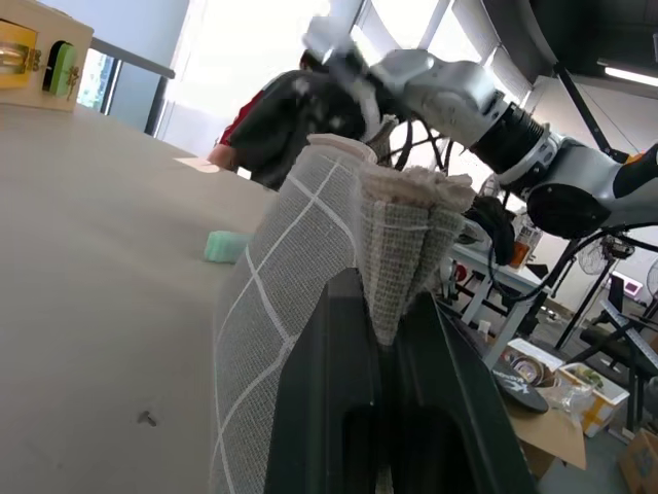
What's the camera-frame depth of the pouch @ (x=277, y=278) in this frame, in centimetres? 14.1 centimetres
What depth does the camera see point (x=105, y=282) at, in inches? 9.1 inches
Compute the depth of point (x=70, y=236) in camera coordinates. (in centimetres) 26.6 centimetres
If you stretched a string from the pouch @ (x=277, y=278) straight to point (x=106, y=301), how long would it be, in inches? 4.9 inches
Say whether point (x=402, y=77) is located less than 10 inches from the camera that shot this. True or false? false
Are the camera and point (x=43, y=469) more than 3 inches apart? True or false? true
